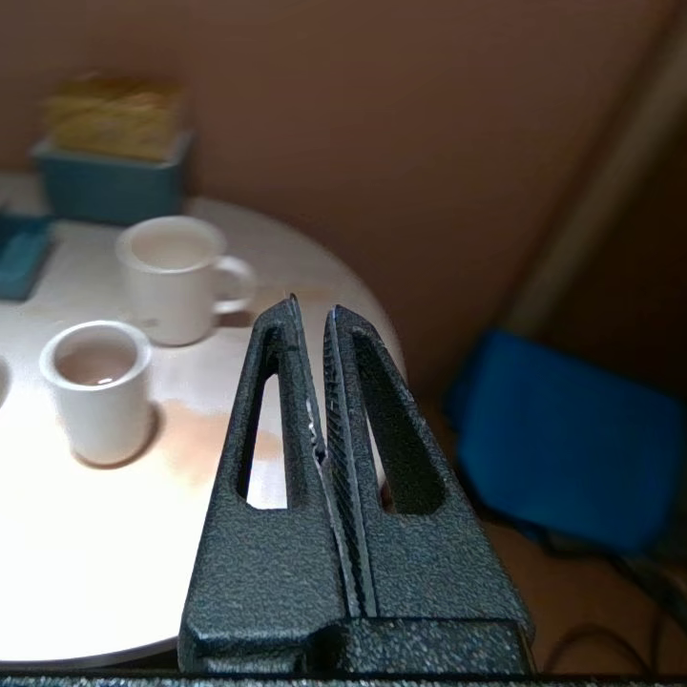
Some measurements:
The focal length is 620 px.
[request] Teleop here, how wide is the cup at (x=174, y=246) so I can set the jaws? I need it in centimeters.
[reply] My estimate is 11.5 cm.
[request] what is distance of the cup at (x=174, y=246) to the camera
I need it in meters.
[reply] The camera is 0.620 m from the cup at (x=174, y=246).
